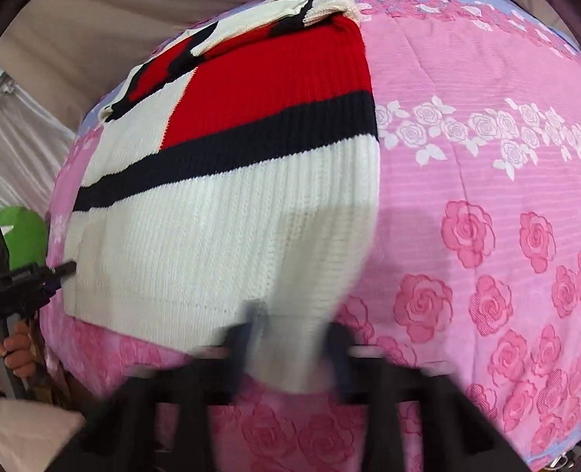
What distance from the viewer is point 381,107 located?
0.14m

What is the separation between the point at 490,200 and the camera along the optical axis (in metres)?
0.10

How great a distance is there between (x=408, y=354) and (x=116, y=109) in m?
0.53

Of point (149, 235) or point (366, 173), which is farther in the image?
point (149, 235)

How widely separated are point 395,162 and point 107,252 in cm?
26.0

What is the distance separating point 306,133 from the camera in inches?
5.57

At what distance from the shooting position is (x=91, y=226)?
8.72 inches

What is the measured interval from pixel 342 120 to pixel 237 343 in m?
0.14

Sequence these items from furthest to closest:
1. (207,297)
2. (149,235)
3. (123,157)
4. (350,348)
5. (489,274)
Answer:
1. (123,157)
2. (149,235)
3. (207,297)
4. (489,274)
5. (350,348)

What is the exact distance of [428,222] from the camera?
0.12m

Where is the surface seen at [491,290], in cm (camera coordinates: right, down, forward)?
(11.2, 2.8, 9.6)

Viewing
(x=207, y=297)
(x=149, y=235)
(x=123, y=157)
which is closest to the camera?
(x=207, y=297)

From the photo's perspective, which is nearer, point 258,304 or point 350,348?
point 350,348

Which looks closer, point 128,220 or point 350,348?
point 350,348

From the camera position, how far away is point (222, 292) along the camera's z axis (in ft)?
0.45

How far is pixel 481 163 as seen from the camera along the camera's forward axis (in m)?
0.11

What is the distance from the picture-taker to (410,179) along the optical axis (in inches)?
5.01

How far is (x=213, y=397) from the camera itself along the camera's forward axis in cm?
6.2

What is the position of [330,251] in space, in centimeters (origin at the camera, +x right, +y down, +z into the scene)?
(1.9, 0.8, 11.4)

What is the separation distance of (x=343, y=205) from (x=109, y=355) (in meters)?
0.26

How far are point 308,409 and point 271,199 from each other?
126 millimetres

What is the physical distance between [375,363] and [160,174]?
0.722ft

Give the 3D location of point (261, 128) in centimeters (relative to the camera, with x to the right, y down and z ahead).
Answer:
(-2.1, -7.9, 16.5)
